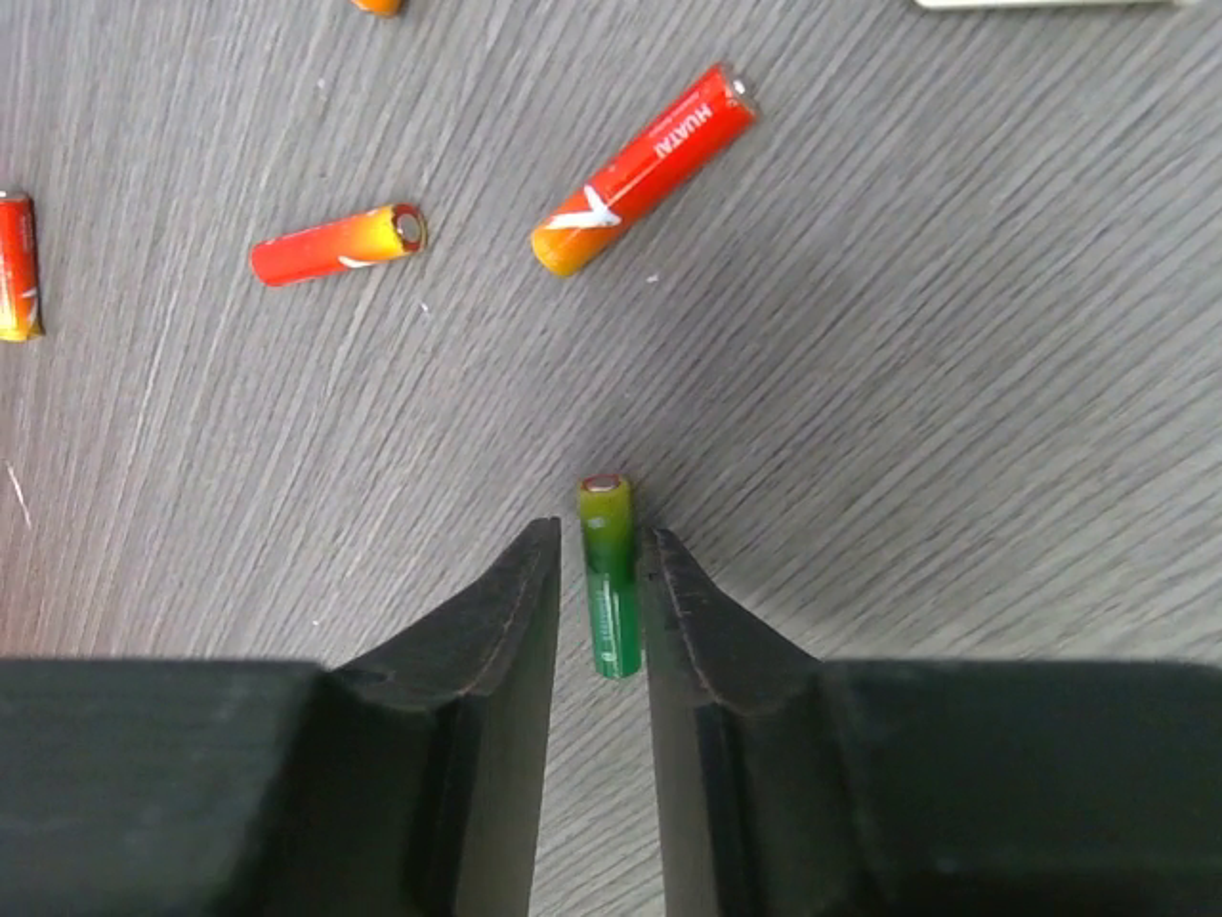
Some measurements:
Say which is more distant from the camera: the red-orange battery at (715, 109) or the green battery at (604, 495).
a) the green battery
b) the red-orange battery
a)
